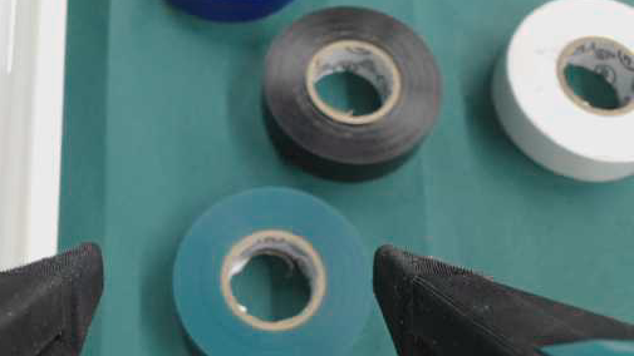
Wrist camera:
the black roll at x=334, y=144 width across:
7 cm
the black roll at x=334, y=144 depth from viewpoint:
30 cm
